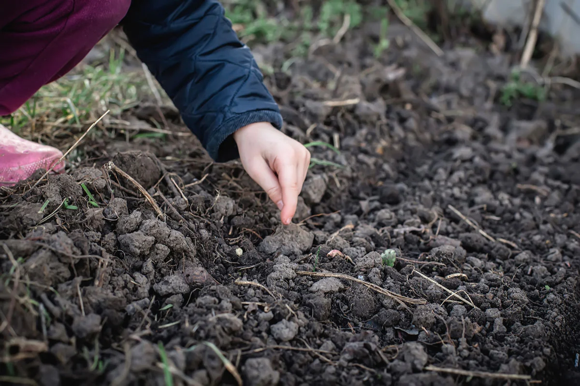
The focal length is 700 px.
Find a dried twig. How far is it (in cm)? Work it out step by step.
Pixel: (366, 284)
Opposite edges: (297, 270), (426, 302)
Apparent size = √((426 − 297)² + (302 − 270)²) = 133 px
True size ≈ 14.0 cm
Depth = focal length × true size ÷ apparent size = 700 × 14.0 ÷ 133 = 73.7 cm
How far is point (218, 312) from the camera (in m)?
0.667
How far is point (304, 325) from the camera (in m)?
0.690
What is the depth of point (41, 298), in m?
0.626
